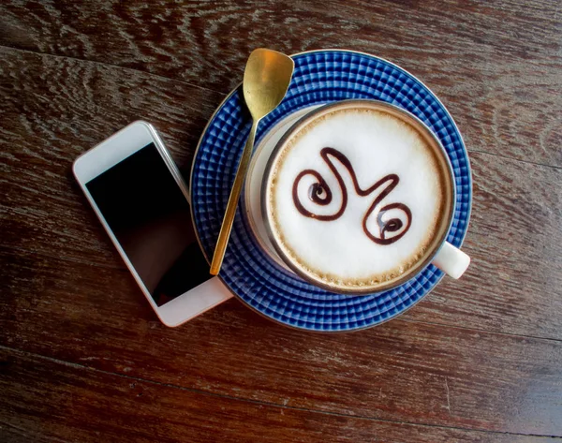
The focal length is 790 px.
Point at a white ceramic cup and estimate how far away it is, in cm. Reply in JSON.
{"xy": [259, 184], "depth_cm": 44.1}
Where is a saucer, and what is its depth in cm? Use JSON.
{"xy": [246, 238], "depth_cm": 46.8}
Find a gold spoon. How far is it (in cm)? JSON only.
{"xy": [259, 104], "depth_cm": 45.9}
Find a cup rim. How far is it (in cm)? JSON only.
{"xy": [412, 269], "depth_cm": 41.7}
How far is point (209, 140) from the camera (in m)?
0.46
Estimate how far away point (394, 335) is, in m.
0.53
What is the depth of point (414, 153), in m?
0.41
